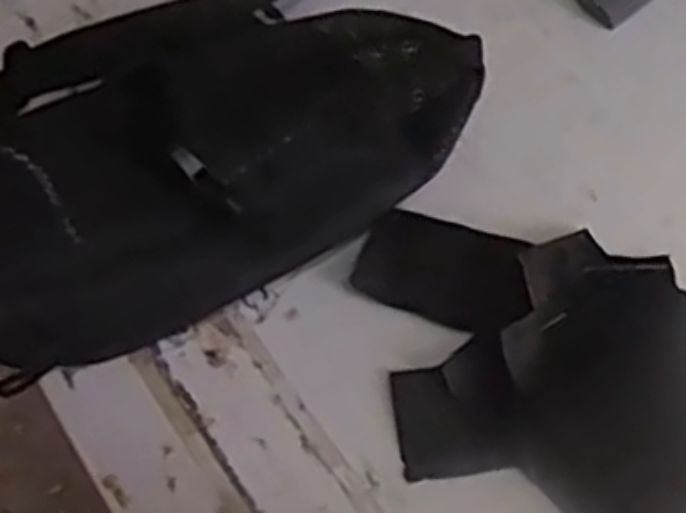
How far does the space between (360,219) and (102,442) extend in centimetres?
15.6

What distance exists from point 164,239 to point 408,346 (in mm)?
120

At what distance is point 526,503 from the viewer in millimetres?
459

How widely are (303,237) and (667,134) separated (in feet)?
0.679

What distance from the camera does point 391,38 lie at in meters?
0.526

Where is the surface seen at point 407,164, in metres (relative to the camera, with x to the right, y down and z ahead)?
(0.031, -0.043, 0.514)

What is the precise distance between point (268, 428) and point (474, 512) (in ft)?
0.337

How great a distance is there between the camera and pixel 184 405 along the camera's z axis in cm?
50.9

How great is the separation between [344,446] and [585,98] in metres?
0.234

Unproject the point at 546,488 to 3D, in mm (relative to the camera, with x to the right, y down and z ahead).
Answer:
(89, 103, 460)

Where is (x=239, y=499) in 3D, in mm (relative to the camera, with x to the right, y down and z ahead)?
(-46, 109, 480)

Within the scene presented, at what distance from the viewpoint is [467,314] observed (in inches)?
19.85

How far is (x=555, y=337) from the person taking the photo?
485mm

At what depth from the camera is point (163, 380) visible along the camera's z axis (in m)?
0.518

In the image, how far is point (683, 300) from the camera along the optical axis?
506mm

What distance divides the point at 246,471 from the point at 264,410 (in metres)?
0.030

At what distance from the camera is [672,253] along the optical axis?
52.1 centimetres

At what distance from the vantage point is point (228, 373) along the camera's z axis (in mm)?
515
